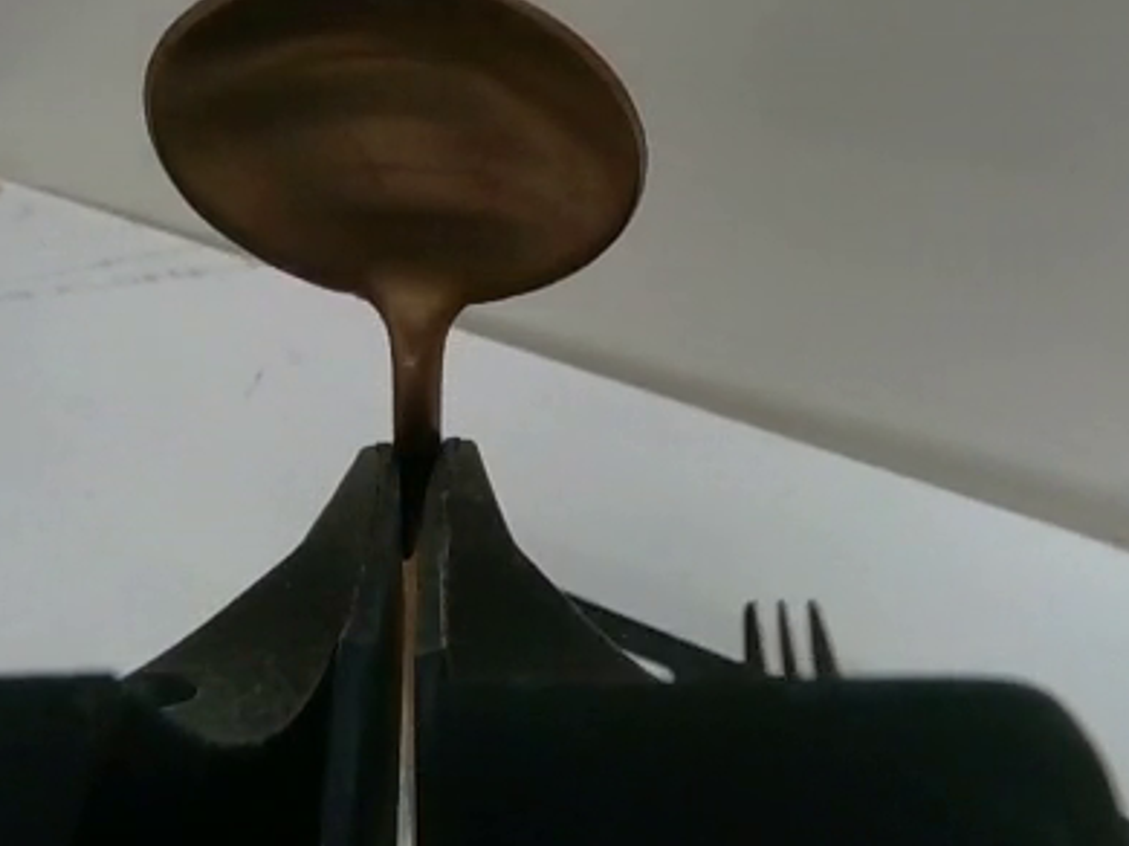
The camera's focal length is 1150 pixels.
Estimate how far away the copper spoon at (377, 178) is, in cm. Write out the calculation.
Actual span: about 4.2 cm
Opposite edges: (272, 266), (562, 26)
Apparent span = sqrt((562 - 272)^2 + (266 - 26)^2) = 376 px
Distance = focal length * actual span / apparent span = 1150 * 4.2 / 376 = 12.8 cm
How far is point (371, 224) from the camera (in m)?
0.130
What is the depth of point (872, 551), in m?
0.434
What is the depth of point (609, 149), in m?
0.128
